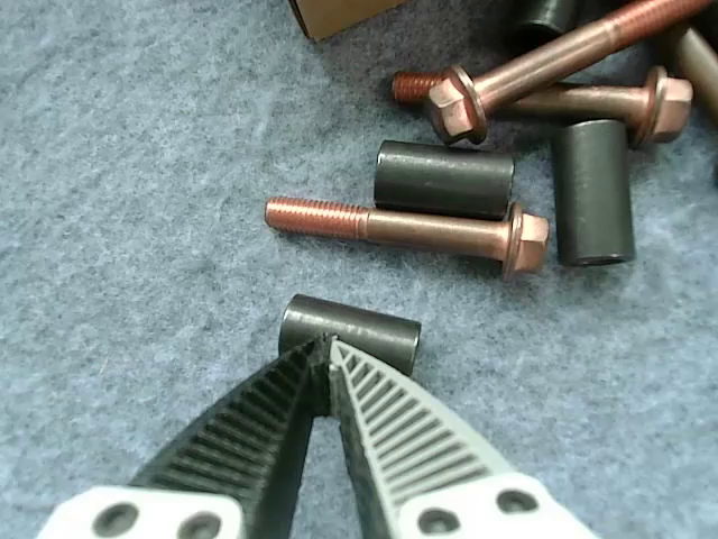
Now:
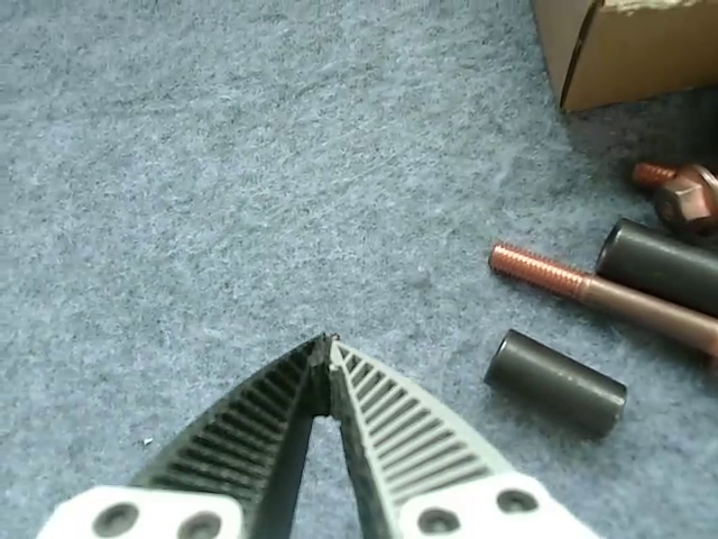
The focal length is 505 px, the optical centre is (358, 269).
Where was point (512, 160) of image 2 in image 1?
[270, 106]
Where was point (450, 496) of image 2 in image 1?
on the gripper
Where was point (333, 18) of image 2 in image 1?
out of view
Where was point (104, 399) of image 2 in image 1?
out of view
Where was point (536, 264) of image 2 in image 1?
[312, 212]
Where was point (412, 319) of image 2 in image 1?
[203, 309]
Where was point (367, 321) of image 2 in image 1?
[155, 324]
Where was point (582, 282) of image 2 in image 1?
[360, 219]
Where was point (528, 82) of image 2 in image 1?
[271, 14]
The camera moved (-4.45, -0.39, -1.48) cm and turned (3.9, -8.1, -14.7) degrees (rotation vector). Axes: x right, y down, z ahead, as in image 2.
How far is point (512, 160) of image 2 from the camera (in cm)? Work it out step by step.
In image 1: (270, 106)
Lens distortion: small
Corrected for the turn = (270, 106) rotated by (-3.9, 8.1, 14.7) degrees = (381, 137)
Shift in x = 381 - 512 = -131 px
Pixels from centre = 381 - 358 = 23 px
Depth = (focal length * move right - pixels from centre * move ahead) / shift = (505 * (-4.45) - 23 * (-1.48)) / (-131) = (-2247.25 - (-34.04)) / (-131) = -2213.21 / (-131) = 16.9 cm
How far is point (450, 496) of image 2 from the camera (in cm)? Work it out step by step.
In image 1: it moves with the camera, so can't triangulate
Depth by eye ~ 7.6 cm
